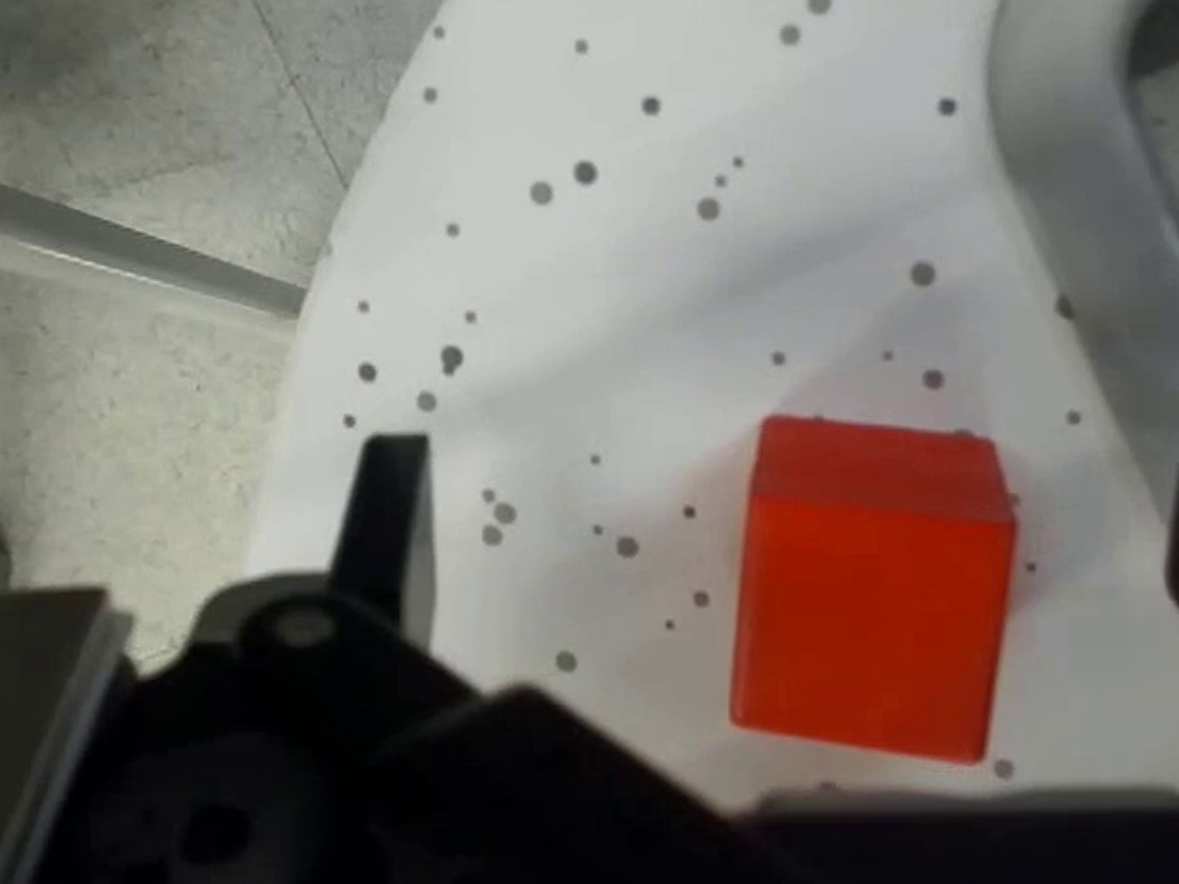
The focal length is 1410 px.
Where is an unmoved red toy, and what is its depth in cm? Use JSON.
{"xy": [871, 623], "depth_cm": 15.1}
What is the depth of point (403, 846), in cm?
9.1
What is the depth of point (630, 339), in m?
0.181
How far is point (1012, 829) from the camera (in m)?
0.094
